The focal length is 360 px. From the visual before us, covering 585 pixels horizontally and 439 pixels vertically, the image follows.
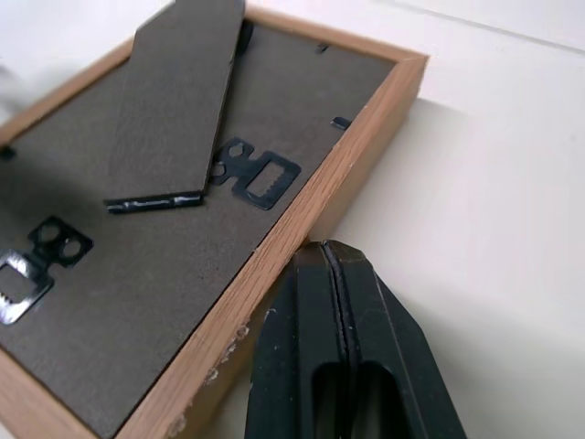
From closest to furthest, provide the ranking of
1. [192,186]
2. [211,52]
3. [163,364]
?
[163,364] < [192,186] < [211,52]

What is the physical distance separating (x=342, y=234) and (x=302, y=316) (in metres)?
0.074

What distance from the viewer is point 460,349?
112mm

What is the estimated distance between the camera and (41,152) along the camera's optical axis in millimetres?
127

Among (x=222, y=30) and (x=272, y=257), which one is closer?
(x=272, y=257)

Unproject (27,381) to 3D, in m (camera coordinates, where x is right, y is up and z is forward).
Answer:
(-0.061, -0.037, 0.080)

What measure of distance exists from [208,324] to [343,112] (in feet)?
0.278

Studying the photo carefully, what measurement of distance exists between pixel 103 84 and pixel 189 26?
0.043 metres

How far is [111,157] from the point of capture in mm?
122

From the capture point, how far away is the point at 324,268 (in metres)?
0.074

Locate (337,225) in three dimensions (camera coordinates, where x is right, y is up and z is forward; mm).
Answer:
(17, -2, 137)

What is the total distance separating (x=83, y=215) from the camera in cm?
10.8

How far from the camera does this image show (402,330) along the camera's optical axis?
0.064 meters

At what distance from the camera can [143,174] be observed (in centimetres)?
11.4

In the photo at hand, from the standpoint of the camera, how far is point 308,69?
0.467 feet

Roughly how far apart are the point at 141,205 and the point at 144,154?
21mm

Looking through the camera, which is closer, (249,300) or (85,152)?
(249,300)

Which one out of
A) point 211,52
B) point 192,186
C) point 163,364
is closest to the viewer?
point 163,364

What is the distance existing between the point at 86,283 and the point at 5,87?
0.687 feet

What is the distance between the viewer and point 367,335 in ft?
0.200

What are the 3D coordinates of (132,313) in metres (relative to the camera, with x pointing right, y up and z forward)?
(-0.040, -0.023, 0.089)

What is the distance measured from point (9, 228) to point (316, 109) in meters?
0.106

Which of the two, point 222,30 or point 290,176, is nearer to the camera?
point 290,176
